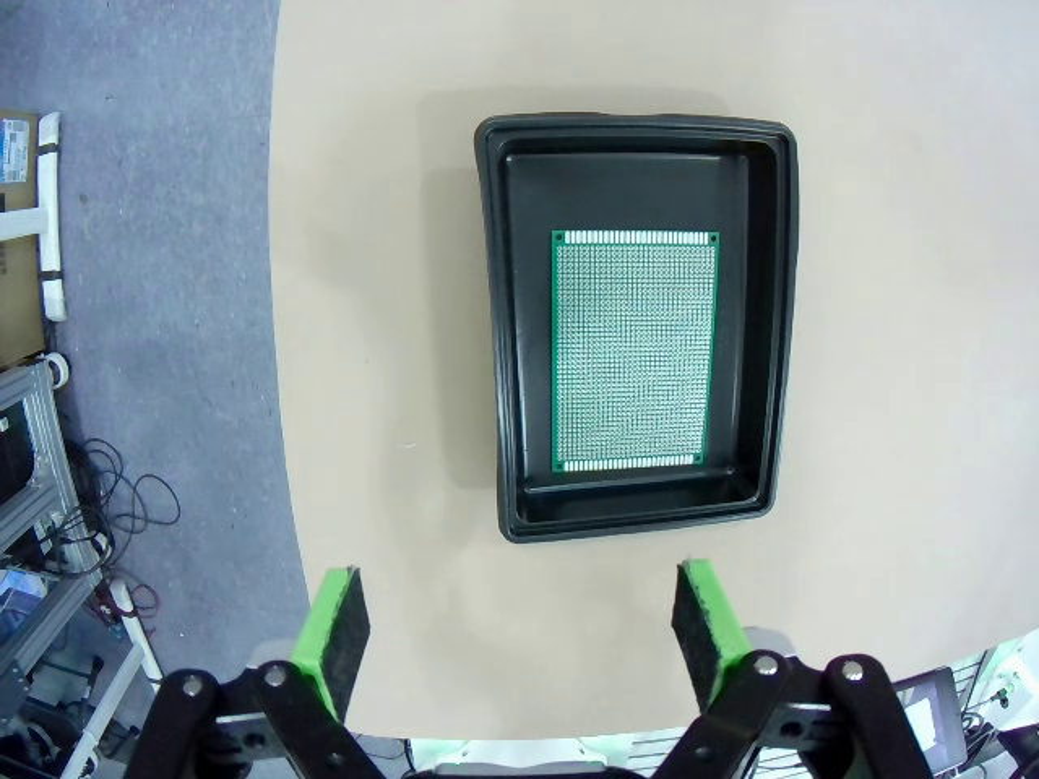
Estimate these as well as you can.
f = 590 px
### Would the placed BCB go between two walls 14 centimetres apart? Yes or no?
yes

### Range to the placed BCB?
27.4 centimetres

